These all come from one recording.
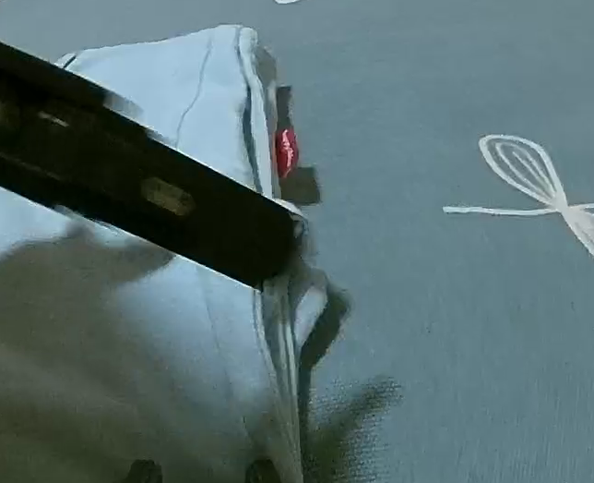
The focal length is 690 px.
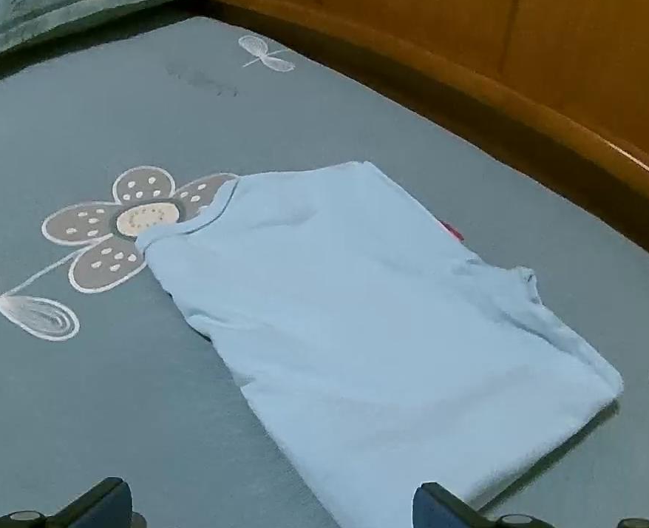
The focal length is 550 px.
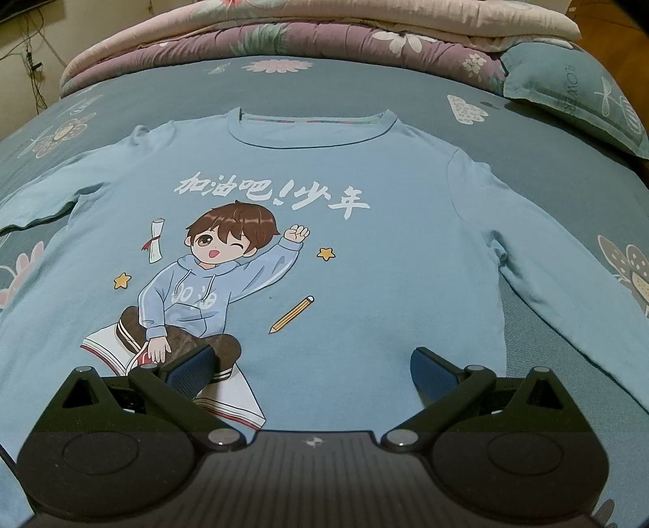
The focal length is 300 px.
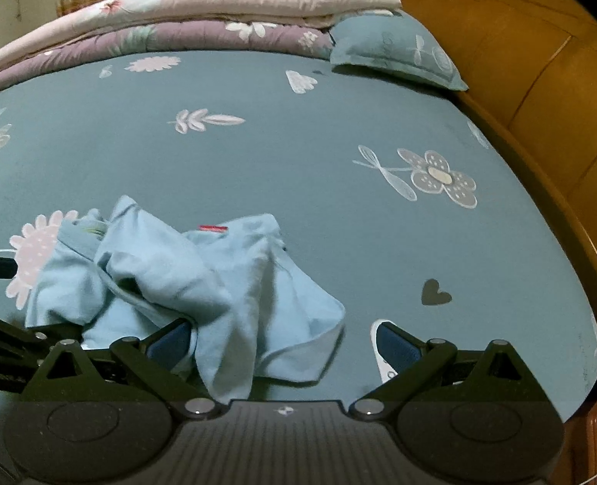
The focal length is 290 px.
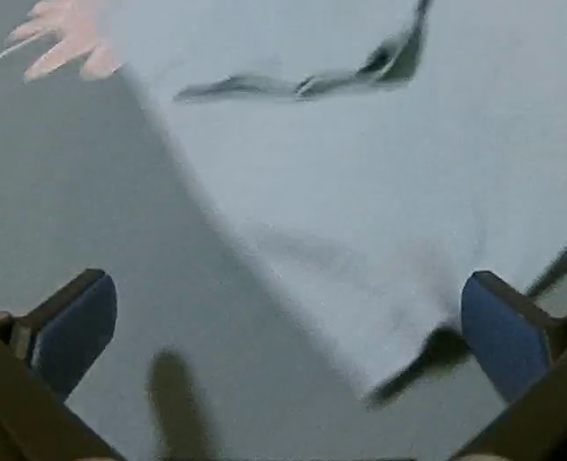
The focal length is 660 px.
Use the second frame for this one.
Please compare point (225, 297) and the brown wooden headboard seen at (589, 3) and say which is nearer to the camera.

point (225, 297)

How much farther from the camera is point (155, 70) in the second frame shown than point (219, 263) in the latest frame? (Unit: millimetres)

431 millimetres

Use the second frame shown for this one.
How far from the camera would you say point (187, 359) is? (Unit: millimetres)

about 304 millimetres

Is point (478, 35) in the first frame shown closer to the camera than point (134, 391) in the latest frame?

no

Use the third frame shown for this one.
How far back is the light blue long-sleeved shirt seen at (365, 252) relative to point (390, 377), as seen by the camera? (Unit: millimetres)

about 50 millimetres

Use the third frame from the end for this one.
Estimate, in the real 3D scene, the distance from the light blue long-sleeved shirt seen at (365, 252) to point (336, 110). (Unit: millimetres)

about 251 millimetres

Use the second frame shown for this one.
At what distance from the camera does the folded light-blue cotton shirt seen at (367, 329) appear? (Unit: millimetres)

about 297 millimetres

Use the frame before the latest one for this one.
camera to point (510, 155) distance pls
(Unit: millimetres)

about 552 millimetres

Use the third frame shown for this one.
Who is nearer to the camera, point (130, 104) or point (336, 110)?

point (336, 110)

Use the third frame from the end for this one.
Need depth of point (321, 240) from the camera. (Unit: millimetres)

about 192 millimetres

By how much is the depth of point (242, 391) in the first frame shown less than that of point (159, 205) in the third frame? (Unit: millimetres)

61 millimetres

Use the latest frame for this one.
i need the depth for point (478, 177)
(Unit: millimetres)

about 176 millimetres

